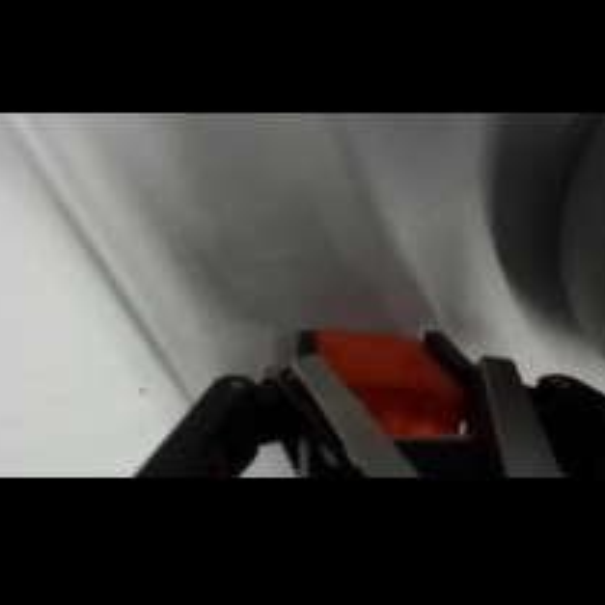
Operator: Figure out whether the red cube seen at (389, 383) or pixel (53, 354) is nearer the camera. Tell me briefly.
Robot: Going with the red cube seen at (389, 383).
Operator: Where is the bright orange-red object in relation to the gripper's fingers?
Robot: Between the gripper's fingers
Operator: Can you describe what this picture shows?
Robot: A black and grey robot gripper holds an orange-red block over a pale, creased surface, with a rounded grey shape at the right edge.
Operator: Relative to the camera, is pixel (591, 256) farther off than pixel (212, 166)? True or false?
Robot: false
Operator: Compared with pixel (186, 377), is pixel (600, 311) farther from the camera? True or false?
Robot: false
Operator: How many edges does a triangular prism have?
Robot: Nine edges
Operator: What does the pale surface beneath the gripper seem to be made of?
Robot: Smooth, pale fabric or sheeting
